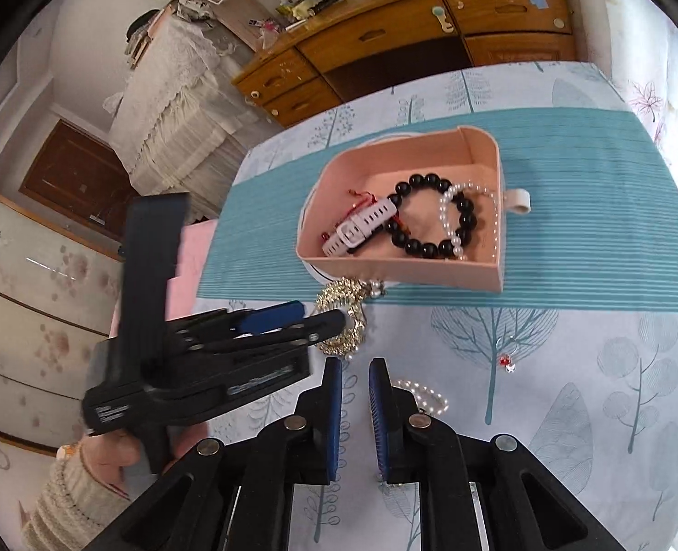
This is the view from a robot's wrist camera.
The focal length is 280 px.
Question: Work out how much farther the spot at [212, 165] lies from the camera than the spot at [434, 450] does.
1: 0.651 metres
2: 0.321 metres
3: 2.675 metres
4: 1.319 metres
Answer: 4

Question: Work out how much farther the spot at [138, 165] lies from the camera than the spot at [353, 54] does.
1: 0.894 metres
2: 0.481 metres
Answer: 1

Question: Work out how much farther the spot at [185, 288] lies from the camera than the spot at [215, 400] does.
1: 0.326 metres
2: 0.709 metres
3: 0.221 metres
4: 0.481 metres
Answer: 2

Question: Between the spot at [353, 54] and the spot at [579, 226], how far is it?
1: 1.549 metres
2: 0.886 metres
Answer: 2

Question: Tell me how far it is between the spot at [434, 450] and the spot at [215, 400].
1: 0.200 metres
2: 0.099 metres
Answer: 2

